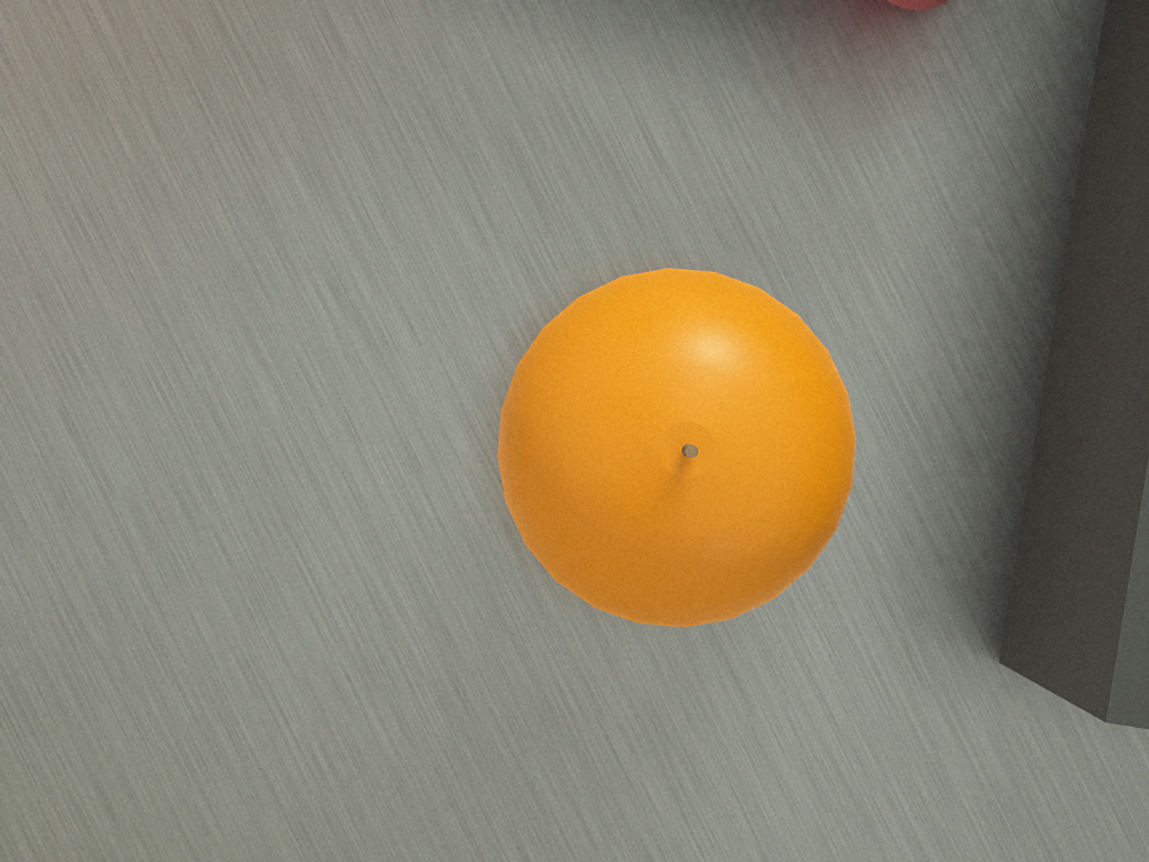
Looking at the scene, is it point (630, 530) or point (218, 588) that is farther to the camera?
point (218, 588)

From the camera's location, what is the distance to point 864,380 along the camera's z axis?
37.3 centimetres

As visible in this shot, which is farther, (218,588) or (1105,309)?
(218,588)

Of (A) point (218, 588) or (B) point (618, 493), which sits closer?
(B) point (618, 493)

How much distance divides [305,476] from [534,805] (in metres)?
0.099

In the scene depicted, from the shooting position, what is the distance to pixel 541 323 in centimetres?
37.3

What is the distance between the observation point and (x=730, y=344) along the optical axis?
0.306 metres

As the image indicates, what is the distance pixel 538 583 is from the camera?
14.69 inches

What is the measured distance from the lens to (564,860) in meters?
0.373

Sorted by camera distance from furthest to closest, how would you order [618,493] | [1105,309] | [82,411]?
[82,411] > [1105,309] > [618,493]

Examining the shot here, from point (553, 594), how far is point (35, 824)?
0.460 feet

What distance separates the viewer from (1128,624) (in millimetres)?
298

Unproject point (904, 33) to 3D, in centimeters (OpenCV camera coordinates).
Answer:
(8.1, -9.8, 37.3)

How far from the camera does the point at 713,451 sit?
0.300 meters

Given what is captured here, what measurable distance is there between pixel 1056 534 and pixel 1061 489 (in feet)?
0.034

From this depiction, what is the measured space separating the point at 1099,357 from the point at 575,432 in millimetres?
121

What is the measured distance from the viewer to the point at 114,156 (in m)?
0.373

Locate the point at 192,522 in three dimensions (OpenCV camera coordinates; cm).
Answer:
(-9.4, 2.3, 37.3)

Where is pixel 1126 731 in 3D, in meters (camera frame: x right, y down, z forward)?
(0.136, 0.074, 0.373)

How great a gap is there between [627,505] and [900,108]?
137 mm

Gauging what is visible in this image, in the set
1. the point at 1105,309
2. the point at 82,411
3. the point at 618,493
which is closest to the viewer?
the point at 618,493

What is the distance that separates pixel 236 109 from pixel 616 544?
0.500ft

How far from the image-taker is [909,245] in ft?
1.223
